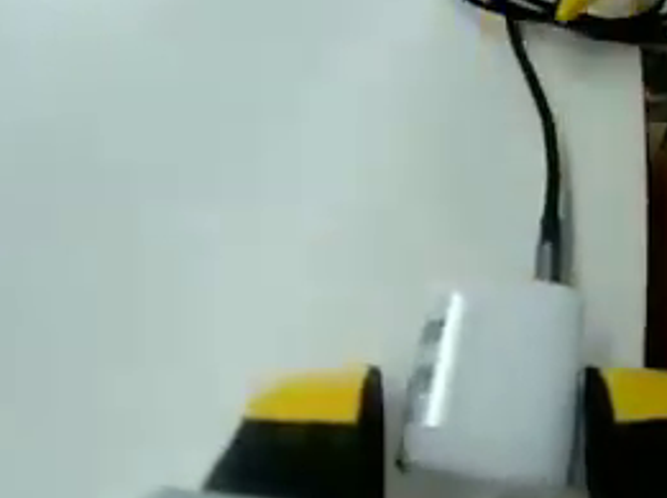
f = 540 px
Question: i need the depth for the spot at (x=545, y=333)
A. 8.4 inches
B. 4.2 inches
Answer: B

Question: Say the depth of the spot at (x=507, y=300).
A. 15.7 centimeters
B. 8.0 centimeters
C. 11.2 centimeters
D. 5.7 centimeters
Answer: C

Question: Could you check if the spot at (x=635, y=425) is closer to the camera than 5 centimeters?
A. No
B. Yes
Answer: A

